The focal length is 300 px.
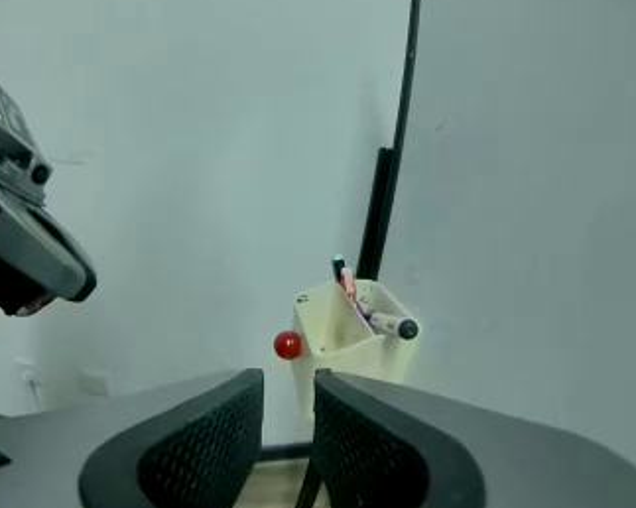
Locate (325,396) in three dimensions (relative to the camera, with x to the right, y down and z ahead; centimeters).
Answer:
(0.3, 4.9, 10.0)

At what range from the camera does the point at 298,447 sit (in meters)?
1.071

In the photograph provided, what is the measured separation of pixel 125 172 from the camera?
62.1 centimetres

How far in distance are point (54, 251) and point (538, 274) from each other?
0.964 ft

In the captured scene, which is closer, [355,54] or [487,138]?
[487,138]

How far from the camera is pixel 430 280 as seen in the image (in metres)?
0.267

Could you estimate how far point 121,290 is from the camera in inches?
27.70

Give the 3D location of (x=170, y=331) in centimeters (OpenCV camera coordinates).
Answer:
(-40.9, 22.7, 77.5)

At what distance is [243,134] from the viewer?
2.209ft

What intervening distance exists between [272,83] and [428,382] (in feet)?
2.292

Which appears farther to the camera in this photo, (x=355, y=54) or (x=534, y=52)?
(x=355, y=54)

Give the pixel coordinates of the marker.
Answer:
[392, 329]

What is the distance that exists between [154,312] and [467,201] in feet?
2.606

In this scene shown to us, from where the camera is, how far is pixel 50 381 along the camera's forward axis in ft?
2.344

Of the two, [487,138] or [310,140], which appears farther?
[310,140]

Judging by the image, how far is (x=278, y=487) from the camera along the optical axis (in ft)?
3.292

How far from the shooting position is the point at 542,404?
14.7 centimetres

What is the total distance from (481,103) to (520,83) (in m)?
0.040
